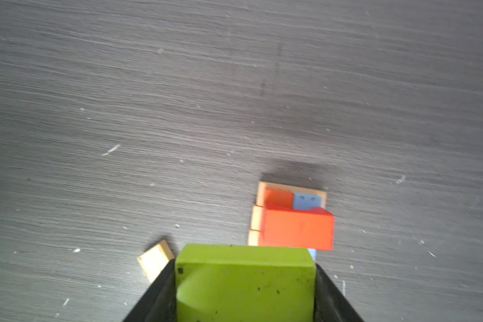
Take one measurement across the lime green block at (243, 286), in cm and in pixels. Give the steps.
True size ~ 5.7 cm
Edges: (176, 285), (314, 289)
Apparent size = sqrt((314 - 176)**2 + (289 - 285)**2) = 138 px
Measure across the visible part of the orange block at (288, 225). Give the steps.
True size ~ 6.2 cm
Edges: (261, 224), (333, 229)
Apparent size = sqrt((333 - 261)**2 + (229 - 224)**2) = 72 px
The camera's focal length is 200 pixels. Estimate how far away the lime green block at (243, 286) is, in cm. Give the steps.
Distance from the camera = focal length * true size / apparent size = 200 * 5.7 / 138 = 8.3 cm
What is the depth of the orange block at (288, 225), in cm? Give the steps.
Distance from the camera = focal length * true size / apparent size = 200 * 6.2 / 72 = 17.2 cm
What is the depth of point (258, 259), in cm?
8.2
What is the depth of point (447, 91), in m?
0.223
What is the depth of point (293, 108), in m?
0.225
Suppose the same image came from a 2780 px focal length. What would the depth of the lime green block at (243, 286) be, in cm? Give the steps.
Distance from the camera = focal length * true size / apparent size = 2780 * 5.7 / 138 = 114.8 cm
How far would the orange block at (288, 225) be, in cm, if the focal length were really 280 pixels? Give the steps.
Distance from the camera = focal length * true size / apparent size = 280 * 6.2 / 72 = 24.1 cm
